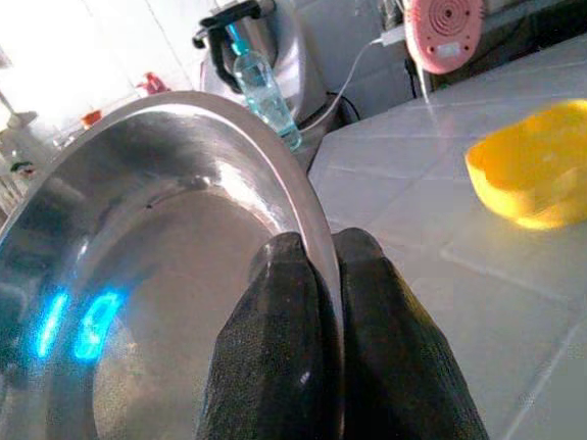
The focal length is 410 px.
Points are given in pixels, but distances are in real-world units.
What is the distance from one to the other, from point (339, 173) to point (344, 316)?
515 millimetres

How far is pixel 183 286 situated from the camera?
15.0 cm

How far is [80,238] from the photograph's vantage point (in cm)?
17.3

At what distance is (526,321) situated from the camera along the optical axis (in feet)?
0.77

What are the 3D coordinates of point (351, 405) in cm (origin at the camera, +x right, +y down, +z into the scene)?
(0.9, 2.9, 6.5)

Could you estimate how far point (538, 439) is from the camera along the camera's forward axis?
176 mm

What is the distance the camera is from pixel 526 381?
20.1cm

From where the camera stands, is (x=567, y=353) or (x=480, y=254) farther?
(x=480, y=254)

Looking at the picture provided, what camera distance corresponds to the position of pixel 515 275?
0.27 m

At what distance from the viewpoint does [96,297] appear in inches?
6.77

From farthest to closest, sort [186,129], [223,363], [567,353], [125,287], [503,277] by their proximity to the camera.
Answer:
[503,277], [567,353], [125,287], [186,129], [223,363]

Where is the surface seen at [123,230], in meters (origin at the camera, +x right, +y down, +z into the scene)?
(-0.072, 0.004, 0.174)

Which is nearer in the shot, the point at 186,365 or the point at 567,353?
the point at 186,365

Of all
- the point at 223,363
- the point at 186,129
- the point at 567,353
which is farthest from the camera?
the point at 567,353

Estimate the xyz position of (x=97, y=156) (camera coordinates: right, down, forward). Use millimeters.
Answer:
(-74, -24, 155)

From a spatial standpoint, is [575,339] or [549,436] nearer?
[549,436]

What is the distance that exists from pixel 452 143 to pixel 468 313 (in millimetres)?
300

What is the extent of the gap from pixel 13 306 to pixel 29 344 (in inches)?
0.66

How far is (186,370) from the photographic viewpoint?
0.448 ft

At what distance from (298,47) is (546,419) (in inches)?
35.20

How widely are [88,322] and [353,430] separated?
143 mm

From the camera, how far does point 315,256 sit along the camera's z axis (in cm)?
8.0

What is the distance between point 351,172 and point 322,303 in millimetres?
495
